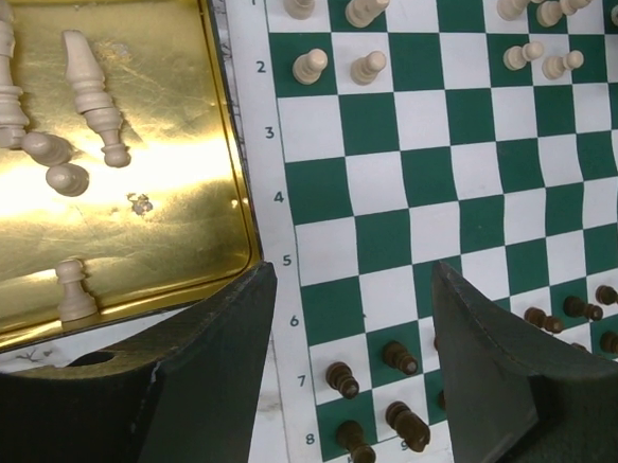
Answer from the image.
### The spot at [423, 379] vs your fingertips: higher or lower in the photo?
lower

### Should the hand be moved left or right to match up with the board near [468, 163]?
right

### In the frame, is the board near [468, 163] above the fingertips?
yes

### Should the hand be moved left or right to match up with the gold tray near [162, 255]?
left

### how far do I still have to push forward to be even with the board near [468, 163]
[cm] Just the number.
14.4

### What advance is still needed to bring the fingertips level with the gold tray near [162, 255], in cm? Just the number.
5.7

